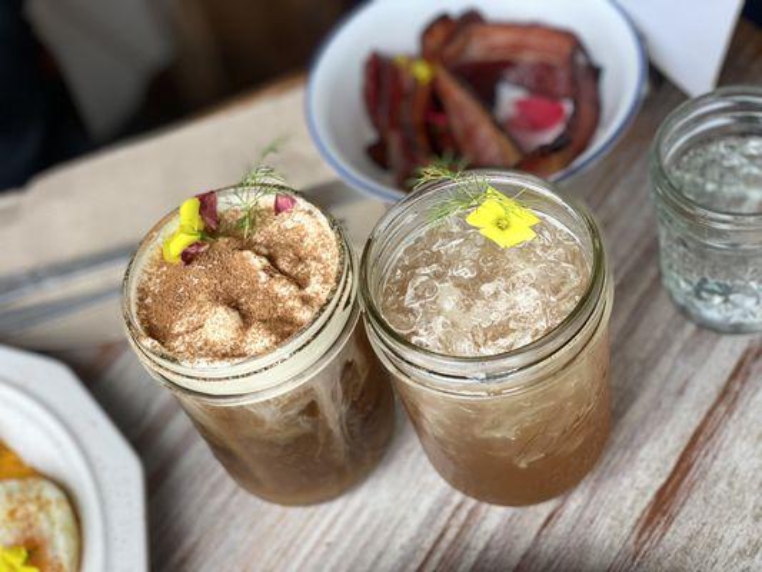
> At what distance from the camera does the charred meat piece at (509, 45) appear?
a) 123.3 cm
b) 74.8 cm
b
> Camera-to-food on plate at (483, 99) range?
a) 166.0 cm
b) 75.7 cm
b
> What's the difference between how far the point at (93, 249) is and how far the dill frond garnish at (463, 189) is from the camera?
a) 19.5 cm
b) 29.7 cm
a
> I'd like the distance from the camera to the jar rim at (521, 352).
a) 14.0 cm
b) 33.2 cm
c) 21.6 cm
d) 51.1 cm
d
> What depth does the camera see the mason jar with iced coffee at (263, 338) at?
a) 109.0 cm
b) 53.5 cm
b
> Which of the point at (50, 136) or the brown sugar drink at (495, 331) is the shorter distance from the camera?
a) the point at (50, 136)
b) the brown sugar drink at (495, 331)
b
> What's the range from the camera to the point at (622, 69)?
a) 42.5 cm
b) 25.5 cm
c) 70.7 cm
c
